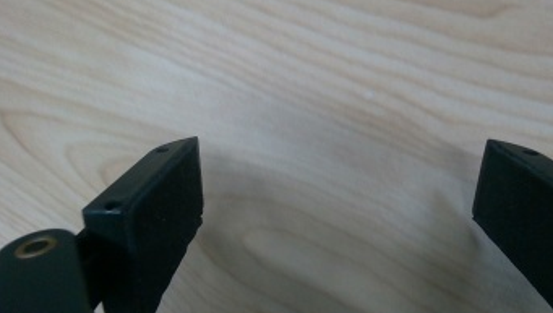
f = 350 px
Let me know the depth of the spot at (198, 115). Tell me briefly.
Approximately 127 mm.
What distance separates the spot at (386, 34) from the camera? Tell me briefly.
Looks like 135 mm.
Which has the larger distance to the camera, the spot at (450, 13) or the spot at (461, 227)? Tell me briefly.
The spot at (450, 13) is further.
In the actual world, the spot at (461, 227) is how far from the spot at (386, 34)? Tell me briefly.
It's about 77 mm.
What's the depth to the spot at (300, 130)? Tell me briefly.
122 mm or so.
